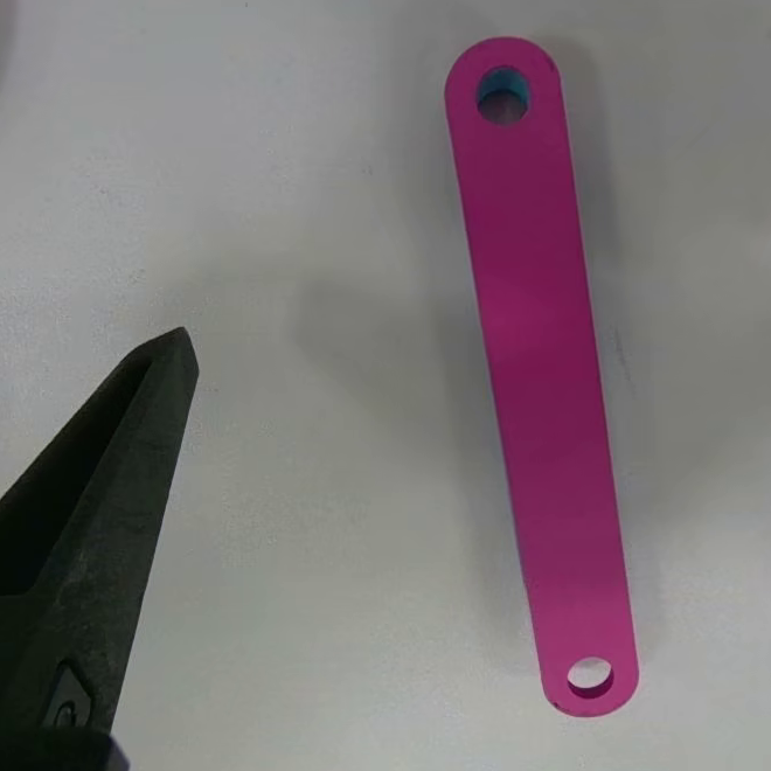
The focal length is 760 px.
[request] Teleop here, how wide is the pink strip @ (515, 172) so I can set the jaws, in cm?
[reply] 1.9 cm
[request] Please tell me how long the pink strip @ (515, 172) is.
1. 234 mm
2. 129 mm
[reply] 2
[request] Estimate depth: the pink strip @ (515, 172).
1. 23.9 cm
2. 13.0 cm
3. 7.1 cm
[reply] 2
